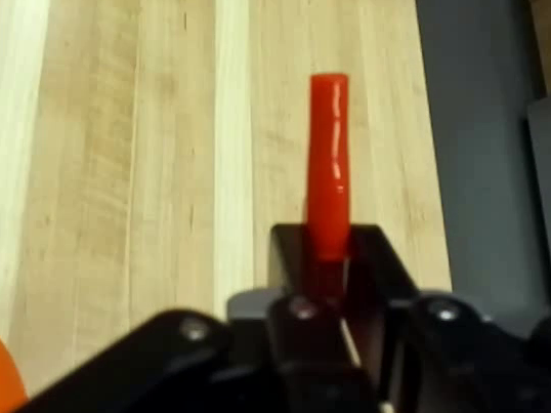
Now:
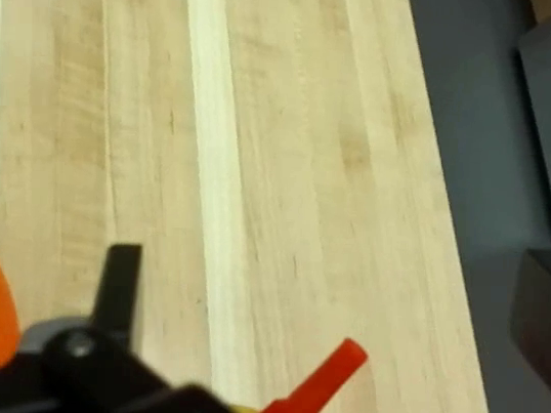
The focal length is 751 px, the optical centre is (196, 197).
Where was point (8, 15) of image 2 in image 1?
[44, 108]
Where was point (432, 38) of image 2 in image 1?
[443, 100]
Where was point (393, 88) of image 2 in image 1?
[407, 186]
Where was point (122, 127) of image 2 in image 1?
[144, 222]
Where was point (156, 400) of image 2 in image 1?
on the gripper
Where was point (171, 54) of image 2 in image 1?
[196, 149]
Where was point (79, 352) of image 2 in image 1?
on the gripper
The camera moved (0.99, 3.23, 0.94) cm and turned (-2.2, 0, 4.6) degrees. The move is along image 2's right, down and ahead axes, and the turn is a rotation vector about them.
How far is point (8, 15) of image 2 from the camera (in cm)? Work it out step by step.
Match in image 1: (44, 108)
Lens distortion: small
Without the rotation = (44, 108) rotated by (2.2, 0, -4.6) degrees = (35, 91)
Parallax in y = 91 - 15 = 76 px
Pixels from centre = 91 - 197 = -106 px
Depth = (focal length × move down - pixels from centre × move ahead) / parallax = (751 × 3.23 - (-106) × 0.94) / 76 = (2425.73 - (-99.64)) / 76 = 2525.37 / 76 = 33.2 cm
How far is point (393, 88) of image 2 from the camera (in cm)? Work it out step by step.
Match in image 1: (407, 186)
Lens distortion: small
Without the rotation = (407, 186) rotated by (2.2, 0, -4.6) degrees = (405, 140)
Parallax in y = 140 - 88 = 52 px
Pixels from centre = 140 - 197 = -57 px
Depth = (focal length × move down - pixels from centre × move ahead) / parallax = (751 × 3.23 - (-57) × 0.94) / 52 = (2425.73 - (-53.58)) / 52 = 2479.31 / 52 = 47.7 cm
